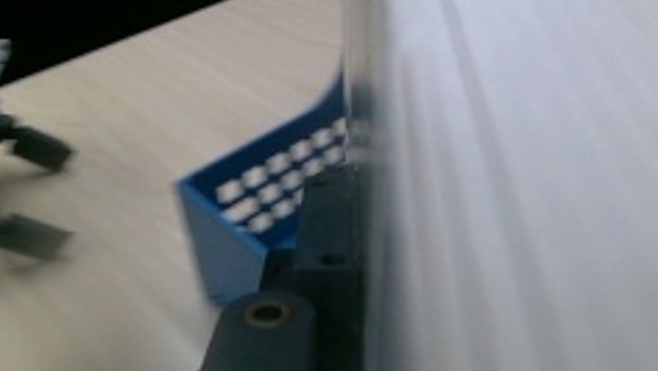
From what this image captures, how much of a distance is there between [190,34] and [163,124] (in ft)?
0.53

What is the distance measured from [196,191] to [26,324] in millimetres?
129

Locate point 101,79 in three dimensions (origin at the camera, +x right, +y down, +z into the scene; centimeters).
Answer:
(-20.8, -9.7, 55.8)

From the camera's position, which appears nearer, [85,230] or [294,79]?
[85,230]

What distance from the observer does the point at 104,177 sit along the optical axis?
0.45 m

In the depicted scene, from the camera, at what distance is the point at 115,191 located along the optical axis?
1.433 ft

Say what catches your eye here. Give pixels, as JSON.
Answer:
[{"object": "book", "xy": [648, 193]}]

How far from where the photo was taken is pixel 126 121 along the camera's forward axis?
19.83 inches

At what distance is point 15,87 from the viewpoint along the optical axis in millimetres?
551

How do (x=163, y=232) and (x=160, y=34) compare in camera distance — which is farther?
(x=160, y=34)

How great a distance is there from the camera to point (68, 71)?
1.877 feet

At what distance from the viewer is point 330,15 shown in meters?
0.65

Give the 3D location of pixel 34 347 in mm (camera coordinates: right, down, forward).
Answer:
(-162, 89, 336)

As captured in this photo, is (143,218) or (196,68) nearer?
(143,218)

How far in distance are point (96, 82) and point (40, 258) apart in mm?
231

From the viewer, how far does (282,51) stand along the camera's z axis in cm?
59.0

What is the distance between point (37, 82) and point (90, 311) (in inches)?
11.58

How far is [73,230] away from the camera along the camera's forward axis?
0.41 m
